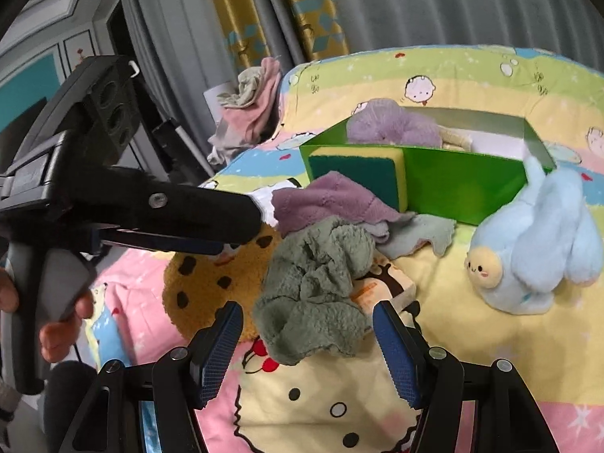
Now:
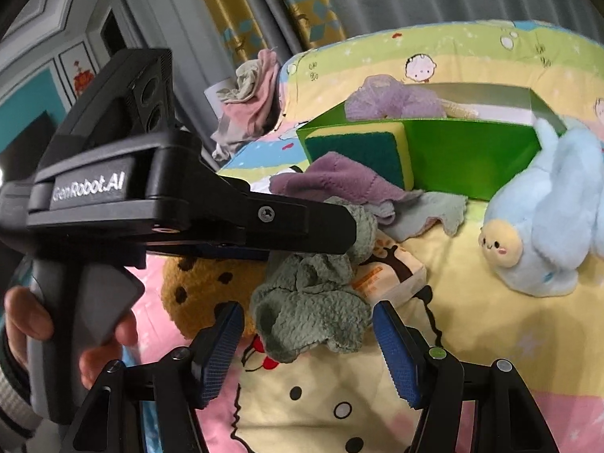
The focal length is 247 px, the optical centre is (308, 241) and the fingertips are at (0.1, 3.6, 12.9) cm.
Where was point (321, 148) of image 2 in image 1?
[324, 167]
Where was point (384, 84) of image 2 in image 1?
[386, 107]
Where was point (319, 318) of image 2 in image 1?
[324, 325]
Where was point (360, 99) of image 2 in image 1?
[362, 120]
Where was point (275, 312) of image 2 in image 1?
[282, 318]
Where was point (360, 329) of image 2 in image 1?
[358, 337]
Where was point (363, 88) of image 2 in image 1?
[364, 108]
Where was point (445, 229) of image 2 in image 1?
[434, 251]
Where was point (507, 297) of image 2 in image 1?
[487, 313]
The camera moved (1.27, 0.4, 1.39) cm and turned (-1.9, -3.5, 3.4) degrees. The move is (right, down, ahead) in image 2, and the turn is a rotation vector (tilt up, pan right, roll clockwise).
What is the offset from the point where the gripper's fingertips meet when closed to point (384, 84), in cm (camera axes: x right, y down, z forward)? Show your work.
Same point in image 1: (386, 107)
Lens distortion: too large to triangulate
Depth ≈ 22.2 cm
Right of the camera ≈ 8.3 cm
Down from the camera ≈ -17.2 cm
From the fingertips = (right, down, depth) - fingertips = (8.3, -17.2, 22.2) - (0.1, 3.6, 12.9) = (8.2, -20.8, 9.3) cm
Would closing now pinch that exact spot? no
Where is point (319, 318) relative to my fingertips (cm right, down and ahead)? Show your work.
Same point in image 1: (324, 325)
Lens distortion: small
With the camera's turn undone = (324, 325) rotated by (1.9, 3.5, -3.4) degrees = (344, 315)
Disparity in x = 344 - 319 = 25 px
Pixels from centre = 344 - 308 = 36 px
Depth = (focal length * move right - pixels from centre * move ahead) / disparity = (247 * 1.27 - 36 * 1.39) / 25 = (313.69 - 50.04) / 25 = 263.65 / 25 = 10.5 cm
Right of the camera = (x - centre x) * depth / focal length = (319 - 308) * 10.5 / 247 = 0.5 cm
Down from the camera = (y - centre y) * depth / focal length = (318 - 241) * 10.5 / 247 = 3.3 cm
From the fingertips = (right, down, depth) - fingertips = (0.5, 3.3, 10.5) - (0.1, 3.6, 12.9) = (0.4, -0.3, -2.4) cm
Would closing now pinch that exact spot? yes
